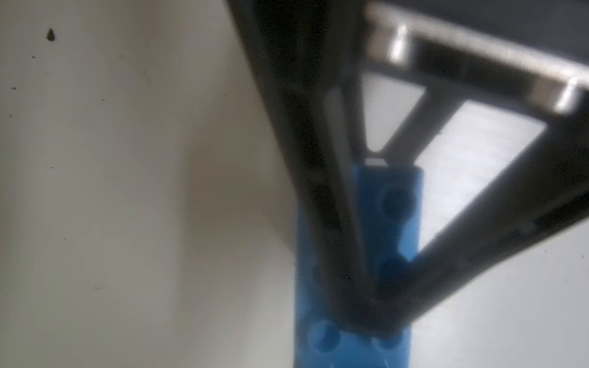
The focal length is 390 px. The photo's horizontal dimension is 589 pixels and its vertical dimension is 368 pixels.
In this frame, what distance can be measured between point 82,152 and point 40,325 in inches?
2.75

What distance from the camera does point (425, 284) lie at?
0.255ft

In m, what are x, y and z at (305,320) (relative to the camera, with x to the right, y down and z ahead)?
(0.003, 0.031, 0.094)

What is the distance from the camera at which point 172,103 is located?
0.526 feet

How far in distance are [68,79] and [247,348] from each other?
0.121 meters

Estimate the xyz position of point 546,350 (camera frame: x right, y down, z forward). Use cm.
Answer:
(13.2, 8.2, 18.1)

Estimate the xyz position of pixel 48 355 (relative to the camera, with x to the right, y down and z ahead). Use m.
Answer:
(-0.100, 0.068, 0.176)

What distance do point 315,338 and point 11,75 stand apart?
0.141 metres

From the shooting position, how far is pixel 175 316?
0.174 m

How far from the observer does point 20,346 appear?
17.6 centimetres

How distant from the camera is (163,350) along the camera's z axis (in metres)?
0.176

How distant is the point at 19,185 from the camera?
0.165 meters

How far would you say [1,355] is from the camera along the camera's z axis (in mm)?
176

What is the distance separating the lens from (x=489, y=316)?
6.94 inches

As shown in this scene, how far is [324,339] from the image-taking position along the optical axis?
9.3 centimetres

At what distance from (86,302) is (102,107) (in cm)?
7.5

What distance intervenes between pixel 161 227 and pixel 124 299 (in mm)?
33

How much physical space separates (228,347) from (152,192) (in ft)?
0.232
